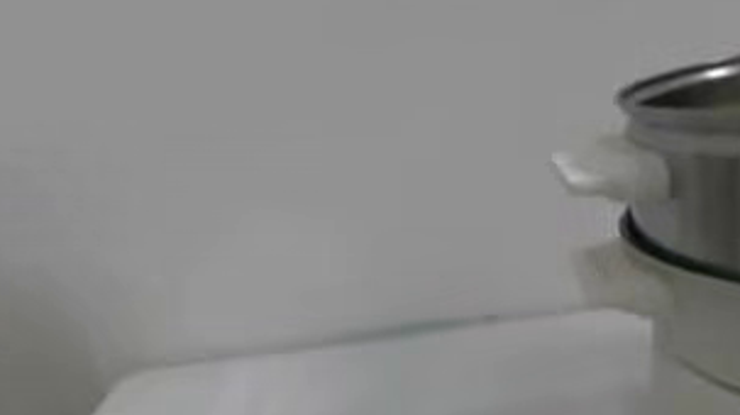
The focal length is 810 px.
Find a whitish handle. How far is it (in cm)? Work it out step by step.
Position in the image: (611, 169)
Opposite edges: (555, 168), (667, 168)
Apparent span = 667 - 555 = 112 px
Actual span ≈ 5.5 cm
Distance = focal length * actual span / apparent span = 810 * 5.5 / 112 = 39.8 cm
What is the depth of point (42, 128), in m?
0.735
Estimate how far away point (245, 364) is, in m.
0.748
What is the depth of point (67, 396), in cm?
80.8
